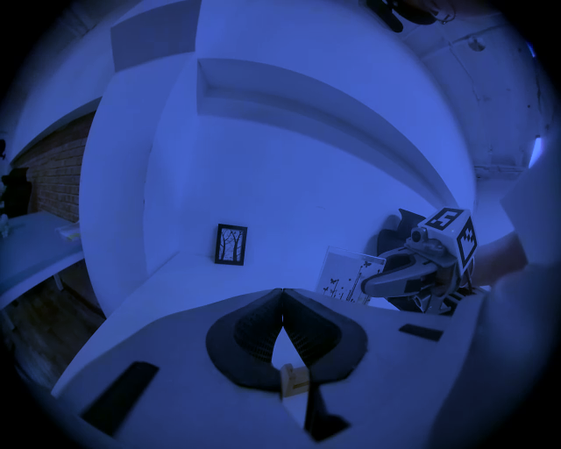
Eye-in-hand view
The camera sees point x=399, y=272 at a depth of 13.1 centimetres.
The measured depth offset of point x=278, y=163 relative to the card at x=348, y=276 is 34.3 centimetres.
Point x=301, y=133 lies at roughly 49.0 centimetres from the camera.
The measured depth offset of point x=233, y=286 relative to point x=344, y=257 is 21.2 centimetres.
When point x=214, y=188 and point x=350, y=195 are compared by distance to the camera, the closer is point x=214, y=188.
